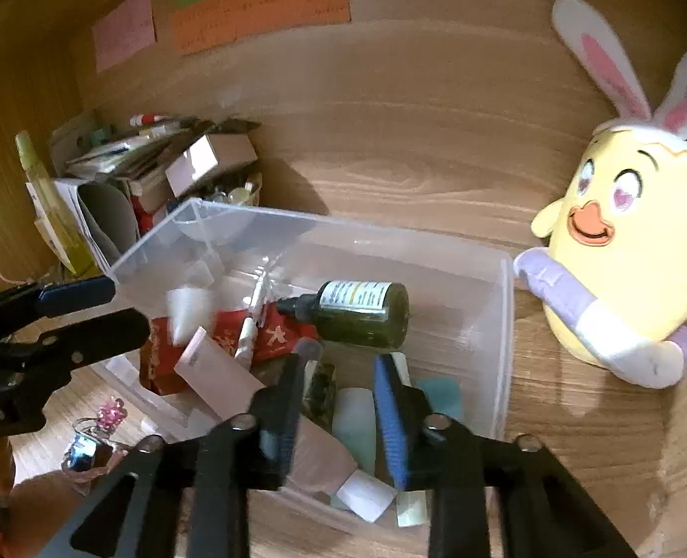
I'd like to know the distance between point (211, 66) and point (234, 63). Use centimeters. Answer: That's roughly 3.2 centimeters.
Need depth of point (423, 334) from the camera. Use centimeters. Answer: Point (423, 334) sits about 22.0 centimeters away.
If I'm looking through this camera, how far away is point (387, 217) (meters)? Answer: Close to 0.321 meters.
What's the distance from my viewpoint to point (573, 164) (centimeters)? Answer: Its depth is about 20.9 centimeters.
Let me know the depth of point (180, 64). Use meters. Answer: Around 0.256 meters.
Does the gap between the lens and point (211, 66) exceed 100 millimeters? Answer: yes
